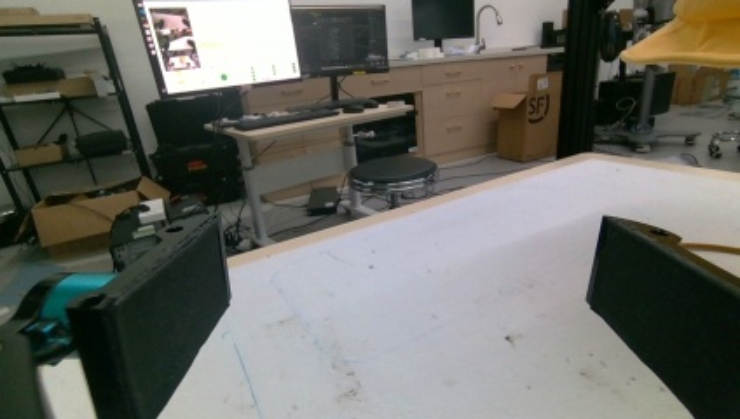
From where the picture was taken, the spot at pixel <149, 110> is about 260.6 centimetres away.
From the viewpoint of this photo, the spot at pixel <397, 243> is 43.1 centimetres away.
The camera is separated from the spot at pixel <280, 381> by 25.3 centimetres.
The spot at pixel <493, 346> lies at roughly 26.5 centimetres from the camera.
